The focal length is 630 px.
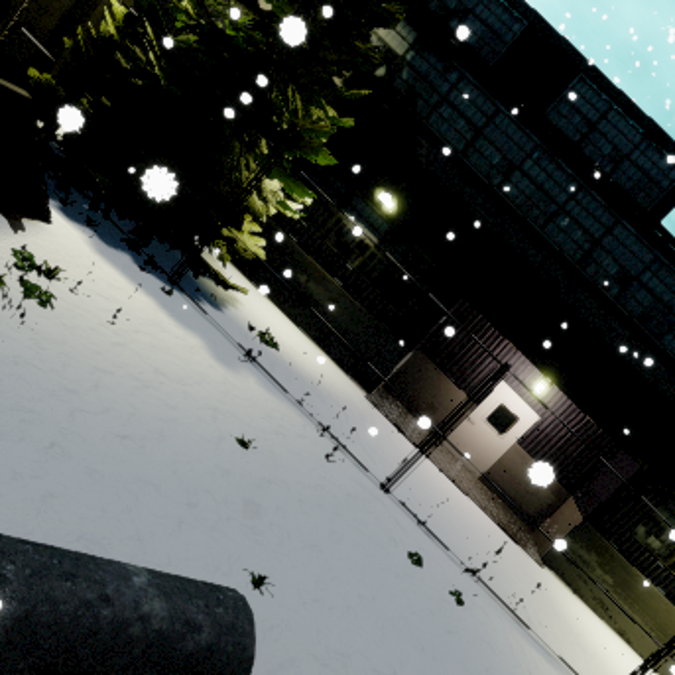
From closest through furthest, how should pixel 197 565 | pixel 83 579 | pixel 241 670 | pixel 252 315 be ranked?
pixel 83 579, pixel 241 670, pixel 197 565, pixel 252 315

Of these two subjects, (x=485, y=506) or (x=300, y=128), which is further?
(x=485, y=506)

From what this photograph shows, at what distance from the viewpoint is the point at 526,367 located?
17090mm

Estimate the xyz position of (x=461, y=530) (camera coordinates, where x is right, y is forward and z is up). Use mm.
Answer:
(2566, 12457, -3987)

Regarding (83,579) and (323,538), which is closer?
(83,579)

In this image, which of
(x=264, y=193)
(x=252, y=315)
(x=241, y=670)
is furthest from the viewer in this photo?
(x=252, y=315)

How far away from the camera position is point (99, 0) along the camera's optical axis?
529 inches

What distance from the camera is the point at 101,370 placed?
739 cm

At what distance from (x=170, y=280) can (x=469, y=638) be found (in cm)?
787

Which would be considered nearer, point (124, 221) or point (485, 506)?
point (124, 221)

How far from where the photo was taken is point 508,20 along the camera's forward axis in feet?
59.3

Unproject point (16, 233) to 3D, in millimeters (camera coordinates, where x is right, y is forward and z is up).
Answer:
(-4090, 8625, 1293)

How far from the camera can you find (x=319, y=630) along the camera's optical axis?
6.17 m

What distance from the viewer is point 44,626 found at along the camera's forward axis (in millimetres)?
3620

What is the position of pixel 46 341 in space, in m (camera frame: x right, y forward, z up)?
(-3.10, 7.08, -0.08)

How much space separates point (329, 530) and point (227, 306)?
6.40 metres

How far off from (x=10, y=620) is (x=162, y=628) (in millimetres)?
972

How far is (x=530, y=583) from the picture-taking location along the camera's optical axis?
12964 millimetres

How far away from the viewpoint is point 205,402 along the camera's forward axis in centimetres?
871

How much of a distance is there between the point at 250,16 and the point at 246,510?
32.0 ft

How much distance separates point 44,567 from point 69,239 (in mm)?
6909

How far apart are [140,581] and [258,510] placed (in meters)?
3.07

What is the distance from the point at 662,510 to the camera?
14.7 metres
